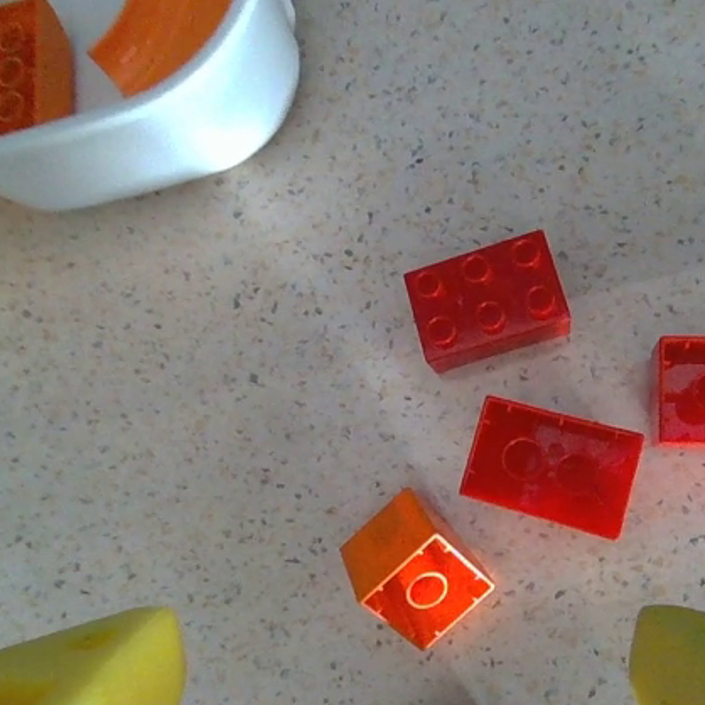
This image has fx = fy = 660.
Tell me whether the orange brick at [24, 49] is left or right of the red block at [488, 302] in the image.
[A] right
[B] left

[B]

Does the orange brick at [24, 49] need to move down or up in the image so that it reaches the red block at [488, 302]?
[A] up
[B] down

[B]

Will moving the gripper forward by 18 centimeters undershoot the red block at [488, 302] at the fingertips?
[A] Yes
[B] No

[B]

